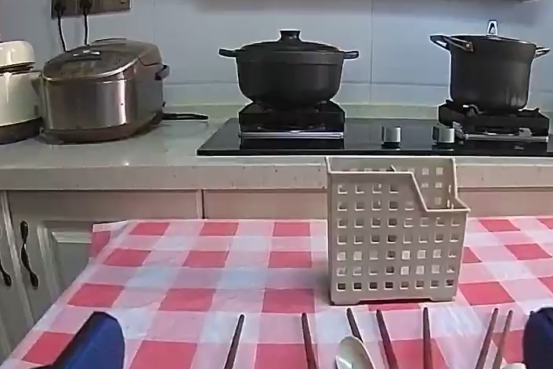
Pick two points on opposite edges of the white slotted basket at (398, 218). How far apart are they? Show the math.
Actual size ~ 14.2 cm
Edges: (329, 231), (464, 228)
Size in pixels = sqrt((464 - 329)**2 + (231 - 228)**2) = 135 px
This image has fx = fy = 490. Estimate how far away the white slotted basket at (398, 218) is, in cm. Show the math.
Distance from the camera = focal length * actual size / size in pixels = 490 * 14.2 / 135 = 51.5 cm
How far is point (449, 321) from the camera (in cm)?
47.0
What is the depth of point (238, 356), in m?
0.411
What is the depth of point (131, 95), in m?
0.968
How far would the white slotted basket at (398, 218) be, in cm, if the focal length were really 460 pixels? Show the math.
Distance from the camera = focal length * actual size / size in pixels = 460 * 14.2 / 135 = 48.4 cm
